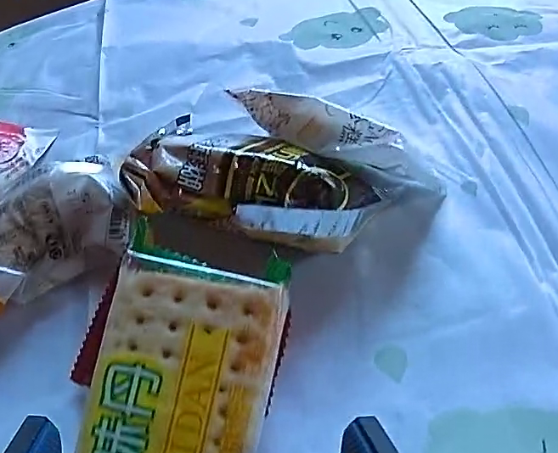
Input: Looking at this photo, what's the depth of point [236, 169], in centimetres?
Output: About 18.9 cm
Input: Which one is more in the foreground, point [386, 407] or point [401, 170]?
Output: Point [386, 407]
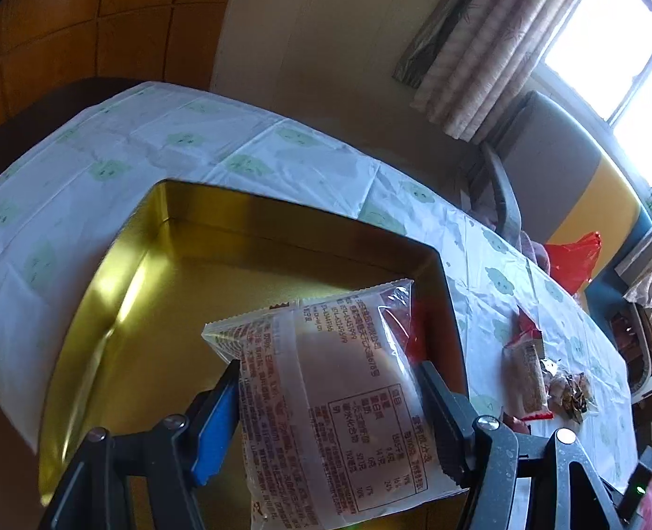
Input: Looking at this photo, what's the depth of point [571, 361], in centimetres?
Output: About 33.9 cm
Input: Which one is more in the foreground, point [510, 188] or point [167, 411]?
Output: Point [167, 411]
